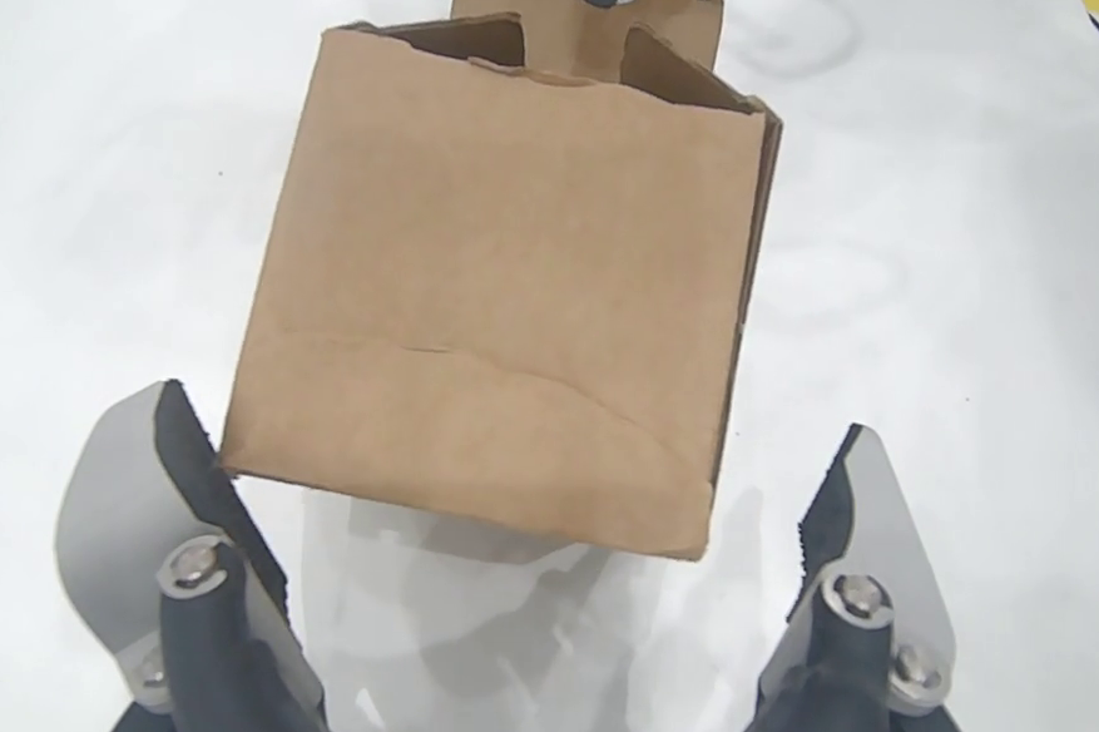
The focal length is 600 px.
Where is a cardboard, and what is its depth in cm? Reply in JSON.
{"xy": [504, 287], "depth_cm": 10.4}
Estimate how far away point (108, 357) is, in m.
0.18
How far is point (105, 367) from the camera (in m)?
0.18
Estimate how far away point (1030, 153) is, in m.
0.24
